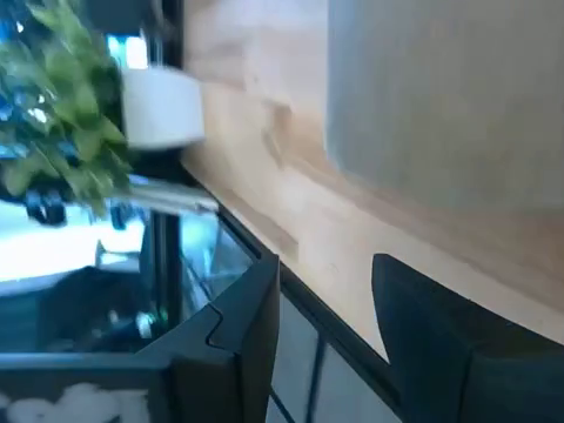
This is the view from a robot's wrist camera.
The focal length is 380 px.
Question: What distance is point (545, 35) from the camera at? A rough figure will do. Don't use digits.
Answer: one hundred three millimetres

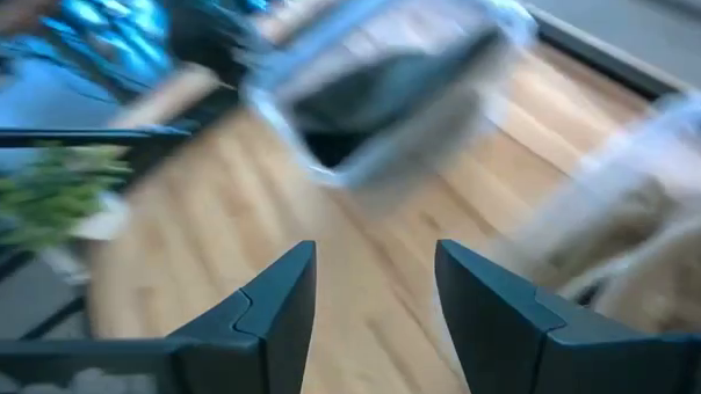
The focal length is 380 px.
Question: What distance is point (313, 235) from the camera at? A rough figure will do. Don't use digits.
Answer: four hundred seventy-eight millimetres

